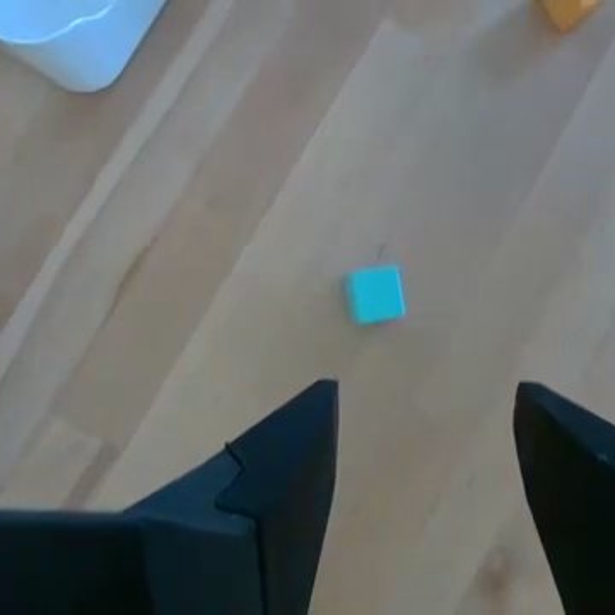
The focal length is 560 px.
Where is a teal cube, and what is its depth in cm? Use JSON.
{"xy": [374, 284], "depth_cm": 33.1}
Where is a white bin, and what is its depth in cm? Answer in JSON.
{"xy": [74, 36], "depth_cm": 26.2}
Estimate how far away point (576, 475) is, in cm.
7.8
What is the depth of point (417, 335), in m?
0.362
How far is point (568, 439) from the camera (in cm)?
8.0
